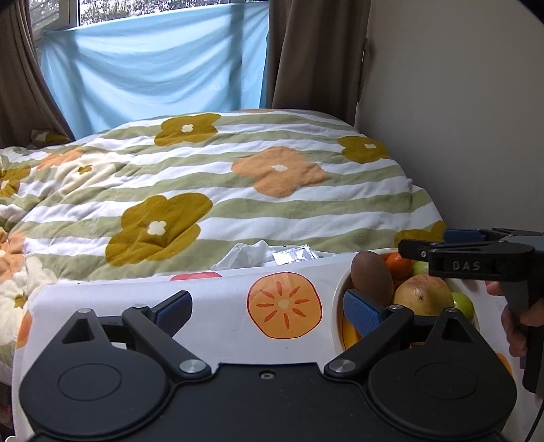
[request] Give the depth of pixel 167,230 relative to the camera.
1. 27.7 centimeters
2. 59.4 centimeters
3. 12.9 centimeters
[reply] 2. 59.4 centimeters
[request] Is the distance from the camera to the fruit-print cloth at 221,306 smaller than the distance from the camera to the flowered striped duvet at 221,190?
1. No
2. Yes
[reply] 2. Yes
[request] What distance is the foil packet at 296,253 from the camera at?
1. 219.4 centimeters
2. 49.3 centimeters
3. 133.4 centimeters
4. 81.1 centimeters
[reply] 2. 49.3 centimeters
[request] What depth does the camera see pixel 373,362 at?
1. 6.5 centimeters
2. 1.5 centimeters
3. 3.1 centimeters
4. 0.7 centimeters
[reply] 1. 6.5 centimeters
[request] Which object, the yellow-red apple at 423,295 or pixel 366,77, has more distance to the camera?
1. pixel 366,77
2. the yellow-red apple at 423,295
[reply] 1. pixel 366,77
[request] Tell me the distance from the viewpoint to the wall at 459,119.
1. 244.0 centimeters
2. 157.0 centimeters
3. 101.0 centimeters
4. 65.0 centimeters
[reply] 4. 65.0 centimeters
